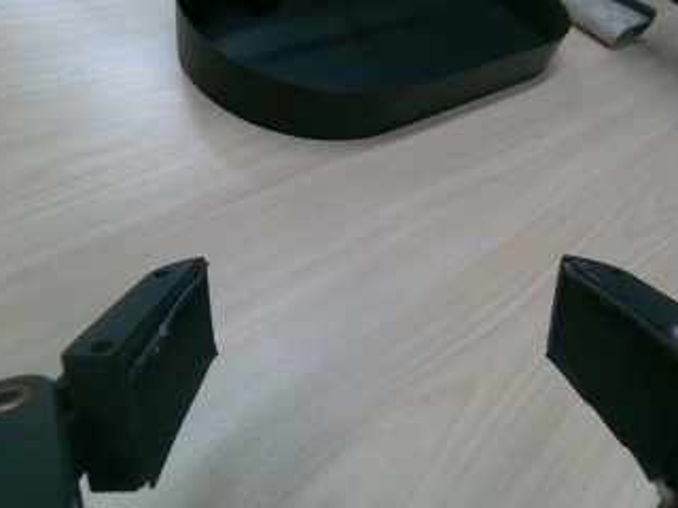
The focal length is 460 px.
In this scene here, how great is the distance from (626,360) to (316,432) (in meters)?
0.102

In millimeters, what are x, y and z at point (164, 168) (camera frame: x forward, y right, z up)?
(203, -77, 38)

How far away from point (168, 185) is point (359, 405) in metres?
0.122

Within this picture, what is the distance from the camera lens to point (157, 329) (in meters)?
0.075

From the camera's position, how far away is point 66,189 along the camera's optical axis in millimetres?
185

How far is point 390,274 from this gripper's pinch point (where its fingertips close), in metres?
0.084

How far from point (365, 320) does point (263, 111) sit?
11.6 cm

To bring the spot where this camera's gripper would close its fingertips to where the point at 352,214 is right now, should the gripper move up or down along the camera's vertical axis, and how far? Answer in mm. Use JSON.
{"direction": "up", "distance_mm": 26}

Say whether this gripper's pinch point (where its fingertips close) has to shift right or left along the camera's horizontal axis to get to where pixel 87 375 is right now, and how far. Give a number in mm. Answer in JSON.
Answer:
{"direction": "left", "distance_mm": 44}

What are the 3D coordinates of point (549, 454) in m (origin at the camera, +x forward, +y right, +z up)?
(0.165, 0.076, -0.072)

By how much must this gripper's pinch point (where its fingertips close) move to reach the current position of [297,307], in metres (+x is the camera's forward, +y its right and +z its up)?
(0.064, -0.025, -0.013)

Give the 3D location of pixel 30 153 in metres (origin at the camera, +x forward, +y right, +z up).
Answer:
(0.192, -0.130, 0.042)

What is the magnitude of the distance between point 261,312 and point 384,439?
63mm

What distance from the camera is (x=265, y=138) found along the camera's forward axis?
22.8 cm

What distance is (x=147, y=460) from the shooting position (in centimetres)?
7.0

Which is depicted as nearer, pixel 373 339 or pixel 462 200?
pixel 373 339

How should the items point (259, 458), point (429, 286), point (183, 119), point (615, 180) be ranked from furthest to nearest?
point (615, 180)
point (183, 119)
point (429, 286)
point (259, 458)

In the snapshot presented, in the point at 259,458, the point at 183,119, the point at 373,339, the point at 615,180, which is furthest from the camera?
the point at 615,180

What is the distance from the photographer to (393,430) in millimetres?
157

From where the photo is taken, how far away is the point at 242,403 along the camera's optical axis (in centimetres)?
15.2

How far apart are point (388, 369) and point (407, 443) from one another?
27 mm

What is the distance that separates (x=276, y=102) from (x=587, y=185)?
0.184 metres

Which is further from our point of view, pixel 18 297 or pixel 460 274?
pixel 460 274

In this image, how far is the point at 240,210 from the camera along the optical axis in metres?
0.199

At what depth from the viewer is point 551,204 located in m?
0.249

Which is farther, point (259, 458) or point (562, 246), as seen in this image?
point (562, 246)

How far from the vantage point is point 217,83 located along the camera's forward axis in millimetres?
226
